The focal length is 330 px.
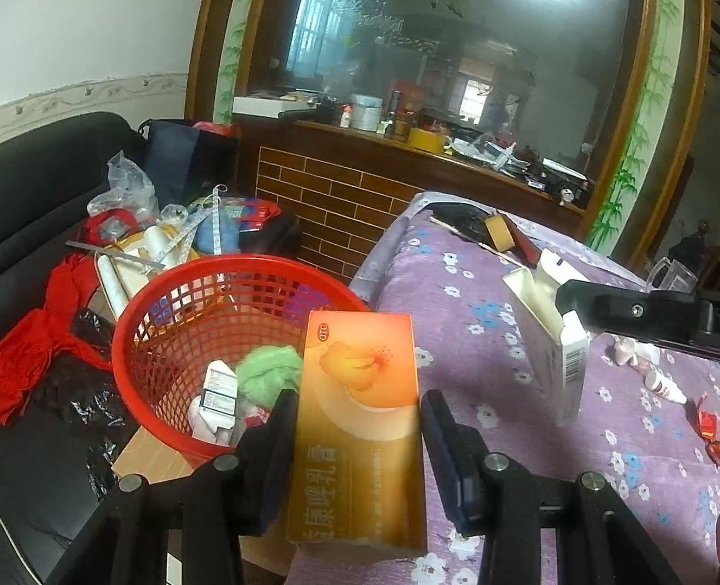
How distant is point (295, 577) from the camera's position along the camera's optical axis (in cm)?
13.1

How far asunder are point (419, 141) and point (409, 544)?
0.954m

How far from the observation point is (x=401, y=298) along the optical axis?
374 millimetres

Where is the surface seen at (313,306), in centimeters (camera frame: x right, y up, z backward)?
(-4.4, -1.3, -31.5)

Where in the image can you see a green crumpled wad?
[268,369]

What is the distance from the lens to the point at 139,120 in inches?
40.76

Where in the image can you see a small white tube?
[664, 388]

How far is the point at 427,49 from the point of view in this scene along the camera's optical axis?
2.875ft

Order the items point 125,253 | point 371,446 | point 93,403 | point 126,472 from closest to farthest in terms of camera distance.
1. point 371,446
2. point 126,472
3. point 93,403
4. point 125,253

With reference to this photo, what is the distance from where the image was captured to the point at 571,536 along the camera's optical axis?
4.9 centimetres

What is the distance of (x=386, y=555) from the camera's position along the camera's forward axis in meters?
0.087

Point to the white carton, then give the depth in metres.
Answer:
[560, 349], 0.118 metres

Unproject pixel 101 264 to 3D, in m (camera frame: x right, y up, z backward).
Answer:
(-0.612, 0.078, -0.616)

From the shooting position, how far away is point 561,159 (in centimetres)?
92.2

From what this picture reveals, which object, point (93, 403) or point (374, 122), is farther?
point (374, 122)

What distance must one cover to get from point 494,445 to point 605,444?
146 millimetres

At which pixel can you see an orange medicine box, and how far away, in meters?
[358, 426], 0.111 meters

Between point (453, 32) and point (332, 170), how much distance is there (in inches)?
25.24

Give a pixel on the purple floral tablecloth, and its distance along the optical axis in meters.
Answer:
[522, 433], 0.245 meters

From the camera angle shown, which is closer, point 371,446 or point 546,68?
point 371,446

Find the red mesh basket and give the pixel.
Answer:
[147, 329]

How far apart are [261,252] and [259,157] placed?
0.405m

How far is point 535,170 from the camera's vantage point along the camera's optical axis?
0.882 m
